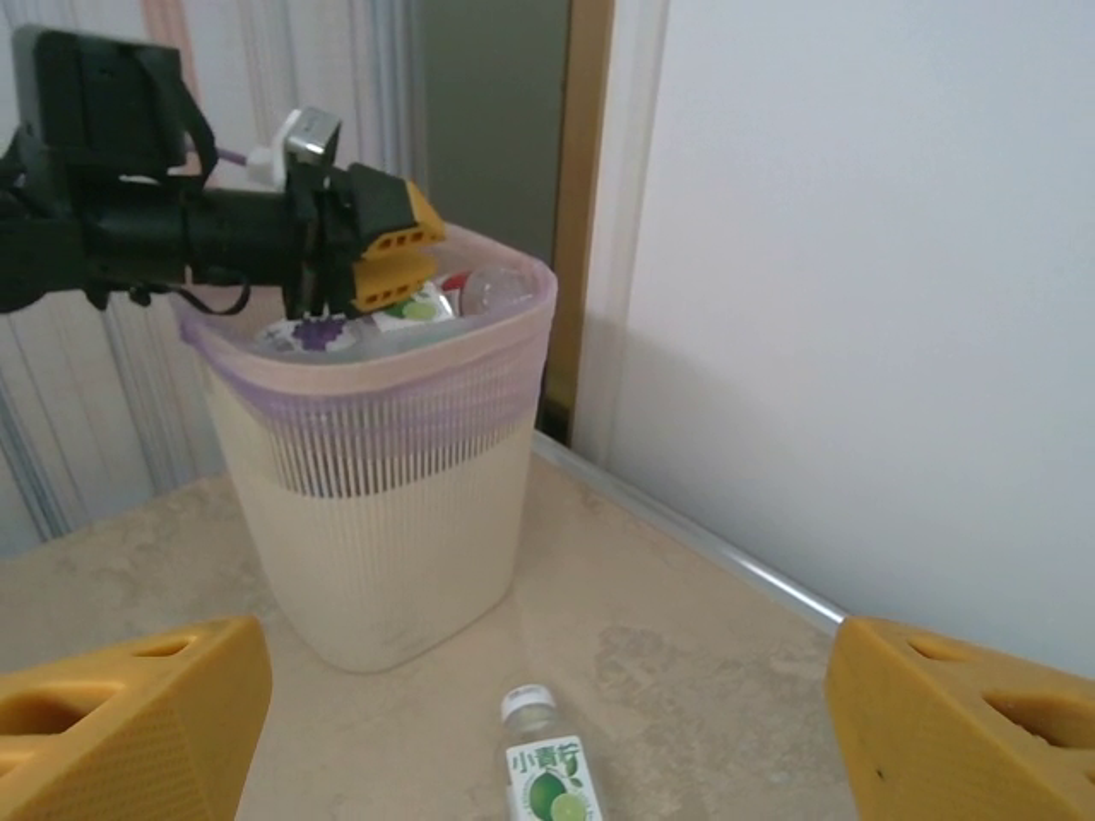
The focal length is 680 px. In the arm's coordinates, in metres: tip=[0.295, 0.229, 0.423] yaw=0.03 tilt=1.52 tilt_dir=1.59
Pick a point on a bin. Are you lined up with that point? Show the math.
Bin: pixel (378, 515)
Where the gripper would land if lowered vertically: below the picture
Offset right in the picture ≈ -0.105 m
Offset up in the picture ≈ 0.305 m
Picture right, in the arm's axes = (cos(yaw), sin(yaw)) = (cos(0.03), sin(0.03)) = (1.000, 0.030)
Picture up, in the arm's axes = (-sin(yaw), cos(yaw)) = (-0.030, 1.000)
Move = offset right × picture right + offset up × picture up = -0.105 × (1.000, 0.030) + 0.305 × (-0.030, 1.000) = (-0.114, 0.302) m
New position = tip + move = (0.295, 0.229) + (-0.114, 0.302) = (0.181, 0.531) m
Distance to move = √((-0.114)² + 0.302²) = 0.323 m
Lined up (within 0.02 m)? 0.323 ≥ 0.02, so no
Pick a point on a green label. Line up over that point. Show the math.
Green label: pixel (548, 779)
Where the gripper would land if lowered vertically: below the picture
Offset right in the picture ≈ 0.023 m
Offset up in the picture ≈ 0.198 m
Picture right, in the arm's axes = (cos(yaw), sin(yaw)) = (cos(0.03), sin(0.03)) = (1.000, 0.030)
Picture up, in the arm's axes = (-sin(yaw), cos(yaw)) = (-0.030, 1.000)
Move = offset right × picture right + offset up × picture up = 0.023 × (1.000, 0.030) + 0.198 × (-0.030, 1.000) = (0.017, 0.199) m
New position = tip + move = (0.295, 0.229) + (0.017, 0.199) = (0.312, 0.428) m
Distance to move = √(0.017² + 0.199²) = 0.200 m
Lined up to begin with (within 0.02 m)? 0.200 ≥ 0.02, so no
